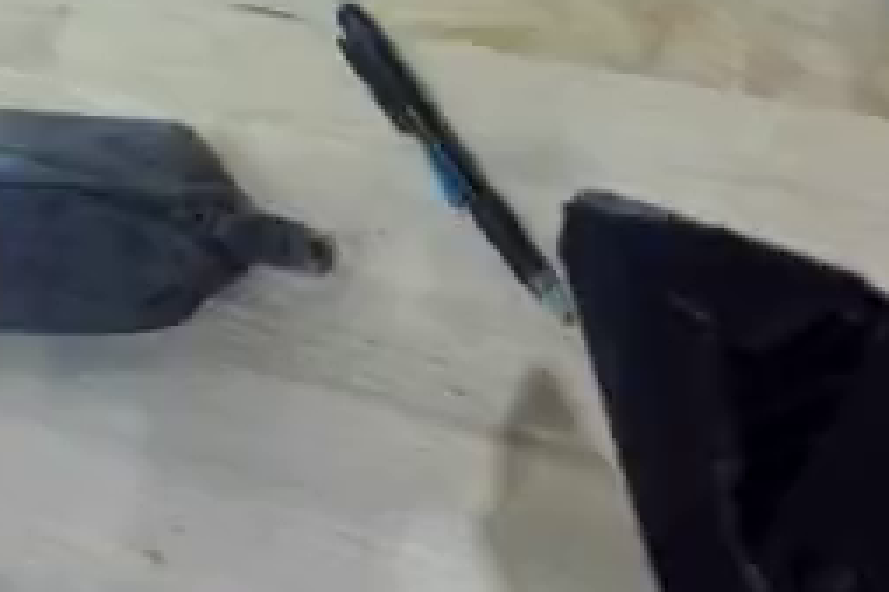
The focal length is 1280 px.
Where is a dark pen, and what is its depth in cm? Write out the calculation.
Position in the image: (369, 54)
Edges: (340, 12), (565, 321)
Apparent size = sqrt((565 - 340)^2 + (321 - 12)^2) = 382 px
Actual size ≈ 14.3 cm
Depth = focal length * actual size / apparent size = 1280 * 14.3 / 382 = 47.9 cm
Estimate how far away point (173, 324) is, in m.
0.487
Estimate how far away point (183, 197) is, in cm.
45.7
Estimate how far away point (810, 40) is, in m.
0.432
